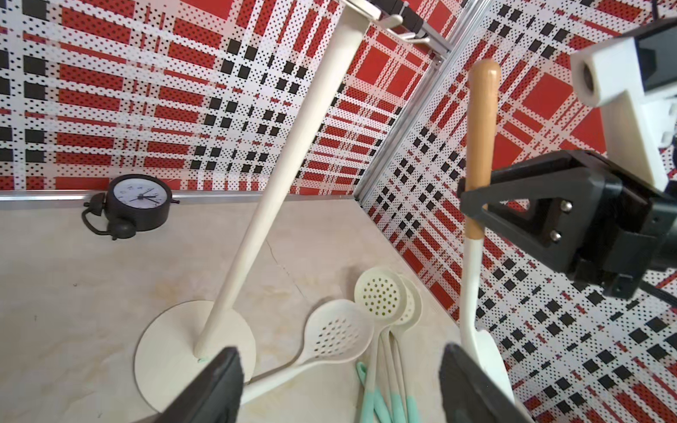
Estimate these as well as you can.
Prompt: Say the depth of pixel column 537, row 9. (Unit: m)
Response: Somewhere near 0.609 metres.

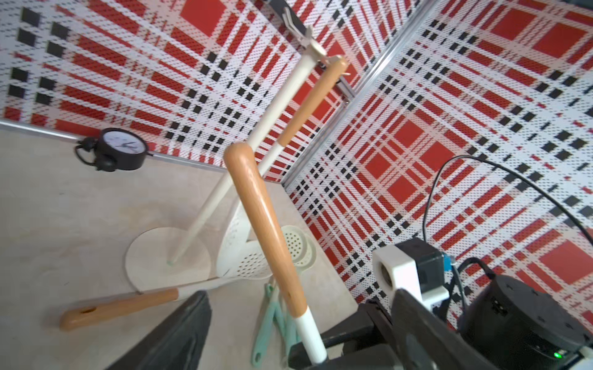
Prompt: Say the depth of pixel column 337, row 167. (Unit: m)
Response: Somewhere near 0.855 metres.

